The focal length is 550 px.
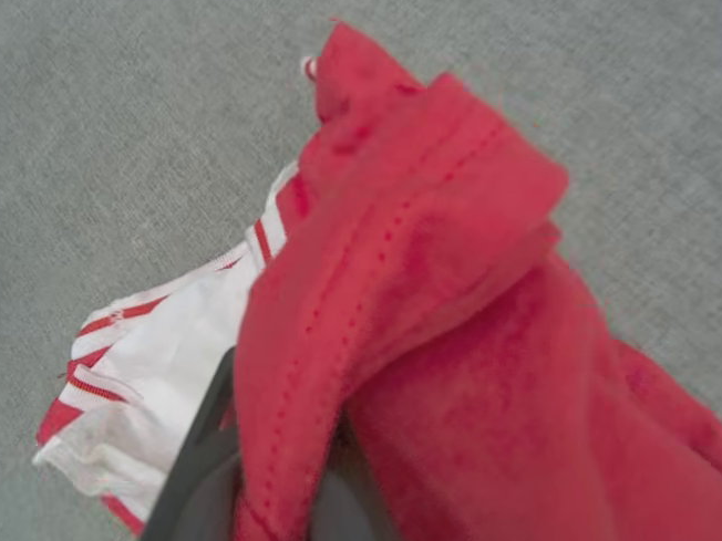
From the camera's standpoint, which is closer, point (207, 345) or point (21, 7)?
point (207, 345)

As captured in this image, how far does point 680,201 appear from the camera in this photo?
0.162 meters

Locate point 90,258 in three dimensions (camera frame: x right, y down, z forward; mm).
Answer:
(-109, -6, 205)

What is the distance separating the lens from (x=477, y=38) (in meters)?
0.184

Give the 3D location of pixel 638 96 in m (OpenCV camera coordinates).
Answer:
(0.075, -0.048, 0.171)

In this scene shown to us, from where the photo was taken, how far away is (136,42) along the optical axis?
22.0 centimetres

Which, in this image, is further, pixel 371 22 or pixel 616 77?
pixel 371 22

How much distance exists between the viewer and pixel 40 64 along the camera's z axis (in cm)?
23.4

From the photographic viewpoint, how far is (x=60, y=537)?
0.190 meters

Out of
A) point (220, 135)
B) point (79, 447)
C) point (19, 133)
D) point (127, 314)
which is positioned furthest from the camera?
point (19, 133)

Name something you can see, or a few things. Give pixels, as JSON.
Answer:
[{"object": "garment", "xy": [483, 413]}]

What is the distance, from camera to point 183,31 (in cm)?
21.4

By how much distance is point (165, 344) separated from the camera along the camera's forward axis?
0.171 metres

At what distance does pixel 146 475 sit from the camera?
6.26 inches

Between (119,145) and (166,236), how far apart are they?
0.159 ft

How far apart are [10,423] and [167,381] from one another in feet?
0.324

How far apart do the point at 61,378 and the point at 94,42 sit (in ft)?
0.483

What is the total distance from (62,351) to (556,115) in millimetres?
193
